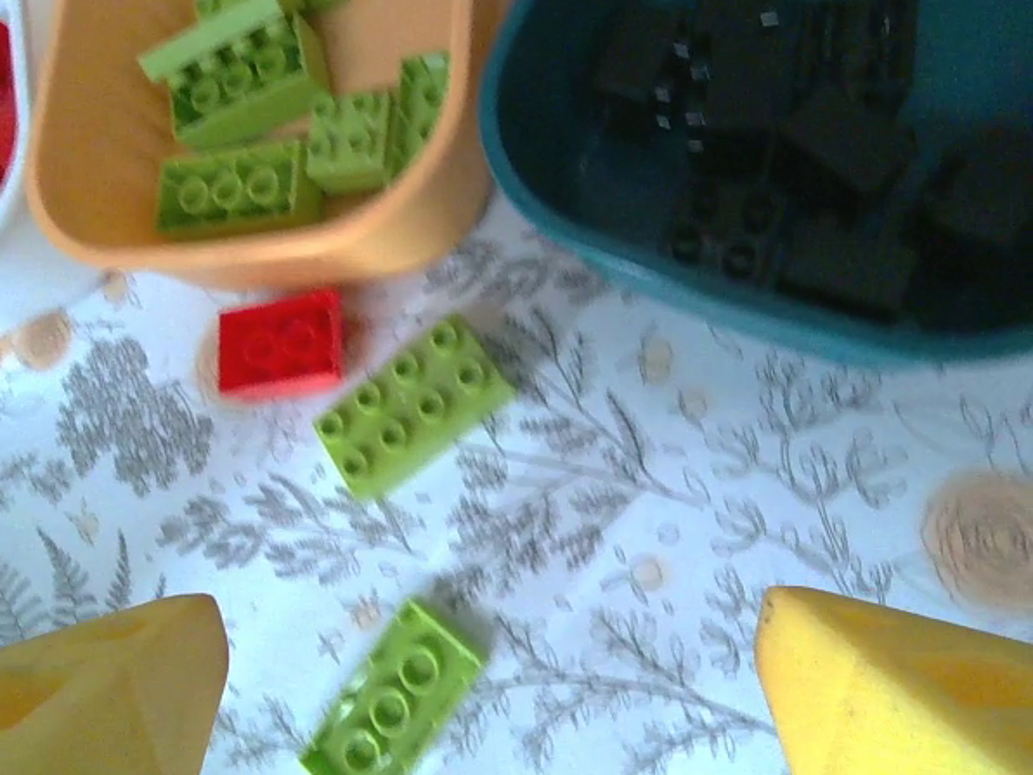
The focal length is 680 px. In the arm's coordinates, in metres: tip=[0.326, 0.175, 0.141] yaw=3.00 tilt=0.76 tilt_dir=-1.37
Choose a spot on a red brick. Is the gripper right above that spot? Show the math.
Red brick: at (283, 344)
Going straight down, the gripper lands at: (613, 586)
Offset right in the image: about -0.109 m
Offset up in the image: about 0.083 m
Image right, in the arm's axes = (cos(yaw), sin(yaw)) = (cos(3.00), sin(3.00)) = (-0.990, 0.141)
Image up, in the arm's axes = (-sin(yaw), cos(yaw)) = (-0.141, -0.990)
Move = offset right * image right + offset up * image up = -0.109 * (-0.990, 0.141) + 0.083 * (-0.141, -0.990) = (0.096, -0.098) m
New position = tip + move = (0.326, 0.175) + (0.096, -0.098) = (0.422, 0.077) m
Length of the move = sqrt(0.096^2 + (-0.098)^2) = 0.137 m
Lined up (within 0.02 m)? 0.137 >= 0.02, so no
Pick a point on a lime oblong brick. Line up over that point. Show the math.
Lime oblong brick: at (413, 404)
Going straight down, the gripper lands at: (613, 586)
Offset right in the image: about -0.059 m
Offset up in the image: about 0.058 m
Image right, in the arm's axes = (cos(yaw), sin(yaw)) = (cos(3.00), sin(3.00)) = (-0.990, 0.141)
Image up, in the arm's axes = (-sin(yaw), cos(yaw)) = (-0.141, -0.990)
Move = offset right * image right + offset up * image up = -0.059 * (-0.990, 0.141) + 0.058 * (-0.141, -0.990) = (0.050, -0.066) m
New position = tip + move = (0.326, 0.175) + (0.050, -0.066) = (0.376, 0.109) m
Length of the move = sqrt(0.050^2 + (-0.066)^2) = 0.083 m
Lined up before moving (within 0.02 m)? 0.083 >= 0.02, so no
